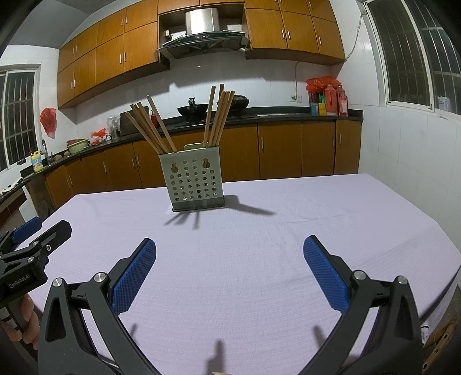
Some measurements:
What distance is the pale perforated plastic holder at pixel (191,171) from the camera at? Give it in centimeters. 38.3 centimeters.
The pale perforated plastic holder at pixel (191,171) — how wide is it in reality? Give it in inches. 5.1 inches.
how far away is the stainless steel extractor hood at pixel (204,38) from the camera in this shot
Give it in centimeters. 122.1 centimeters.
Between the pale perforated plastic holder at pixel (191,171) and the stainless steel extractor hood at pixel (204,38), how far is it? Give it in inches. 63.5 inches.
